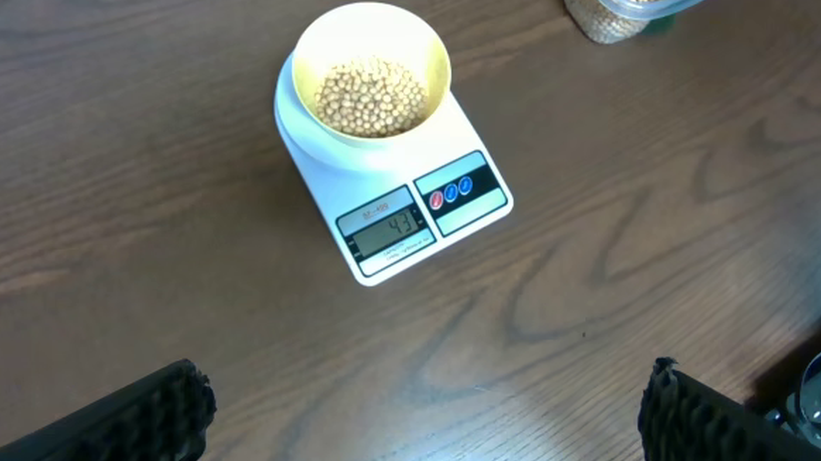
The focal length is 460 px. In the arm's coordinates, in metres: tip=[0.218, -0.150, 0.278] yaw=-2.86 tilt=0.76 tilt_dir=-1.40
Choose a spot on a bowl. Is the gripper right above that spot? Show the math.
Bowl: at (371, 75)
Going straight down, the gripper lands at: (392, 380)
Error right in the picture ≈ -0.026 m
Error up in the picture ≈ 0.242 m
Picture right, in the arm's axes = (cos(yaw), sin(yaw)) = (cos(-2.86), sin(-2.86)) = (-0.961, -0.278)
Picture up, in the arm's axes = (-sin(yaw), cos(yaw)) = (0.278, -0.961)
Move = error right × picture right + error up × picture up = -0.026 × (-0.961, -0.278) + 0.242 × (0.278, -0.961) = (0.092, -0.225) m
Goal = tip + move = (0.218, -0.150) + (0.092, -0.225) = (0.310, -0.375) m
Length of the move = √(0.092² + (-0.225)²) = 0.243 m
Lined up (within 0.02 m)? 0.243 ≥ 0.02, so no
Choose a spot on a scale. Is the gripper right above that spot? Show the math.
Scale: at (398, 203)
Going straight down, the gripper lands at: (392, 380)
Error right in the picture ≈ 0.001 m
Error up in the picture ≈ 0.140 m
Picture right, in the arm's axes = (cos(yaw), sin(yaw)) = (cos(-2.86), sin(-2.86)) = (-0.961, -0.278)
Picture up, in the arm's axes = (-sin(yaw), cos(yaw)) = (0.278, -0.961)
Move = error right × picture right + error up × picture up = 0.001 × (-0.961, -0.278) + 0.140 × (0.278, -0.961) = (0.038, -0.135) m
Goal = tip + move = (0.218, -0.150) + (0.038, -0.135) = (0.256, -0.285) m
Length of the move = √(0.038² + (-0.135)²) = 0.140 m
Lined up (within 0.02 m)? 0.140 ≥ 0.02, so no
